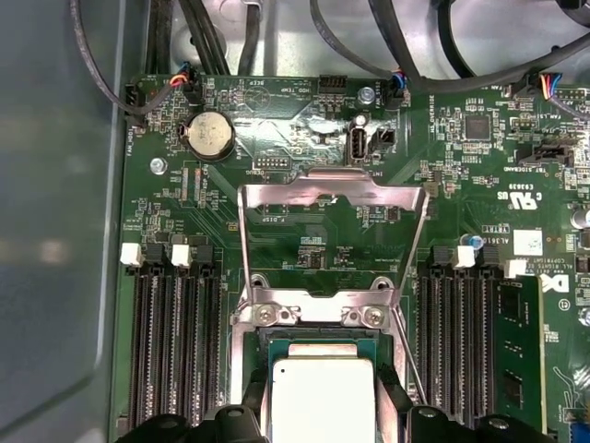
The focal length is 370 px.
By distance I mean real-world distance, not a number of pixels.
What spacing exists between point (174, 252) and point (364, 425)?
0.327 feet

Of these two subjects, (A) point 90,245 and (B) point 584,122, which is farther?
(B) point 584,122

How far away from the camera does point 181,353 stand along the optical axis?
0.16m

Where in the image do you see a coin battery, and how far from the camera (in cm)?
(210, 136), 16.1 cm

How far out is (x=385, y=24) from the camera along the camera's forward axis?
0.404 feet

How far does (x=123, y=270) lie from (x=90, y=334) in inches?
1.14

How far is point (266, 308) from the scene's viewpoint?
156 millimetres

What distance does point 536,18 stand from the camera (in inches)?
7.36

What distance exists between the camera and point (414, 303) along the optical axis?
16.1 cm

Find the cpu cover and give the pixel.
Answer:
(332, 189)

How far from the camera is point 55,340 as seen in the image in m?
0.13

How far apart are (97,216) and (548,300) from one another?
20.0 centimetres

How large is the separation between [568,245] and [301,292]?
0.404ft

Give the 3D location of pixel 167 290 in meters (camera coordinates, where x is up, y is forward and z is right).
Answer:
(-0.028, 0.159, -0.055)

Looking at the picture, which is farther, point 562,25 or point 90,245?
point 562,25

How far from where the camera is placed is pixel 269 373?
145 millimetres

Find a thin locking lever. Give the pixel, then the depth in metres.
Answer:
[407, 354], 0.152 metres

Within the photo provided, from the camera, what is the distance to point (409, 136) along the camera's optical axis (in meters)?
0.17

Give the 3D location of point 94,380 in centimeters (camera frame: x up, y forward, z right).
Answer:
(-6.3, 14.9, -8.2)

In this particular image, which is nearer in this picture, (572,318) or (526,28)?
(572,318)
